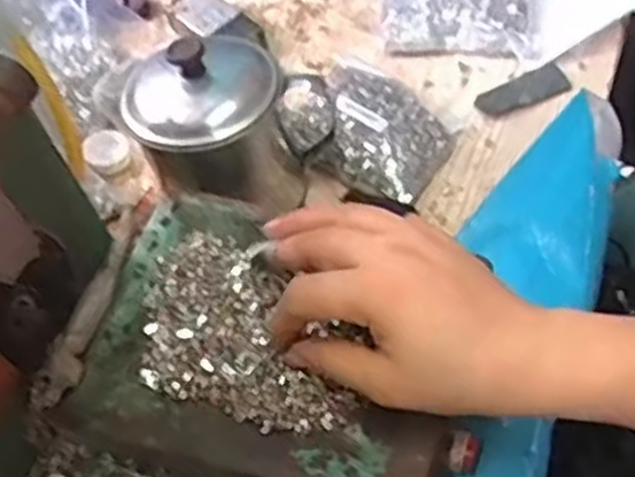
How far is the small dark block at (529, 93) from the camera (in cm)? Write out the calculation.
Edge pixels: (476, 109), (565, 74)
Physical span ≈ 7.5 cm
Span in pixels = sqrt((565 - 476)^2 + (109 - 74)^2) = 96 px
Focal length ≈ 830 px
Distance = focal length * physical span / span in pixels = 830 * 7.5 / 96 = 64.8 cm
